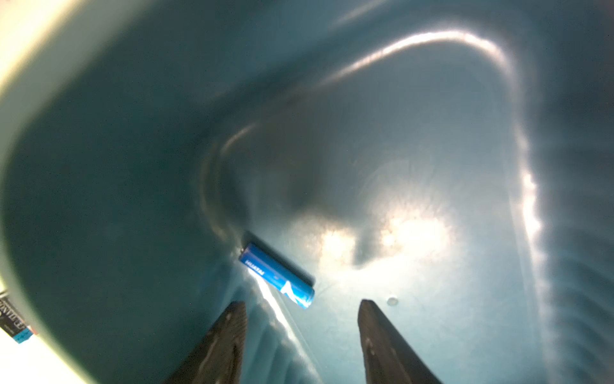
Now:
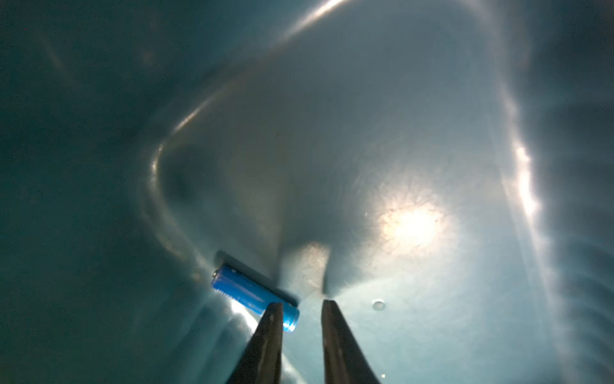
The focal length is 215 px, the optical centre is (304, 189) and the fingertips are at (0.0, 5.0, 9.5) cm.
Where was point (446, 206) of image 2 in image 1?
[461, 218]
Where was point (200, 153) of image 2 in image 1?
[248, 158]
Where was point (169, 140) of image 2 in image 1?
[226, 145]
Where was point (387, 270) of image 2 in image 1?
[403, 270]
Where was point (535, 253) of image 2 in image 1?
[532, 266]
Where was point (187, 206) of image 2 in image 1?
[232, 196]
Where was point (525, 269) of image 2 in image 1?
[522, 280]
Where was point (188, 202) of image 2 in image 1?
[233, 193]
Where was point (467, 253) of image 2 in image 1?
[474, 261]
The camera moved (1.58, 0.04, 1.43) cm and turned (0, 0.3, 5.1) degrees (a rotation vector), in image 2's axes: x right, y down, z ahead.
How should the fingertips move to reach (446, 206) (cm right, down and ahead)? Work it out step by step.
In image 1: (461, 218)
Lens distortion: small
Corrected for the turn = (461, 218) rotated by (0, -0.3, -5.1) degrees = (461, 204)
Parallax in x = 461 - 446 = 15 px
Pixels from centre = 461 - 304 = 157 px
Depth = (focal length × move right - pixels from centre × move ahead) / parallax = (215 × 1.58 - 157 × 1.43) / 15 = (339.7 - 224.51) / 15 = 115.19 / 15 = 7.7 cm
Right of the camera = (x - centre x) × depth / focal length = (446 - 304) × 7.7 / 215 = 5.1 cm
Down from the camera = (y - centre y) × depth / focal length = (206 - 189) × 7.7 / 215 = 0.6 cm
From the fingertips = (right, down, depth) - fingertips = (5.1, 0.6, 7.7) - (0.0, 5.0, 9.5) = (5.1, -4.4, -1.8) cm
Would closing now pinch that exact spot? no
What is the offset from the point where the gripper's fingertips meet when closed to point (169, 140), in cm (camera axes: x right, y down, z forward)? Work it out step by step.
In image 1: (226, 145)
Lens distortion: small
Corrected for the turn = (226, 145) rotated by (0, -0.3, -5.1) degrees = (221, 152)
Parallax in x = 221 - 169 = 52 px
Pixels from centre = 221 - 304 = -83 px
Depth = (focal length × move right - pixels from centre × move ahead) / parallax = (215 × 1.58 - (-83) × 1.43) / 52 = (339.7 - (-118.69)) / 52 = 458.39 / 52 = 8.8 cm
Right of the camera = (x - centre x) × depth / focal length = (169 - 304) × 8.8 / 215 = -5.5 cm
Down from the camera = (y - centre y) × depth / focal length = (140 - 189) × 8.8 / 215 = -2.0 cm
From the fingertips = (right, down, depth) - fingertips = (-5.5, -2.0, 8.8) - (0.0, 5.0, 9.5) = (-5.5, -7.0, -0.7) cm
Would closing now pinch that exact spot? no
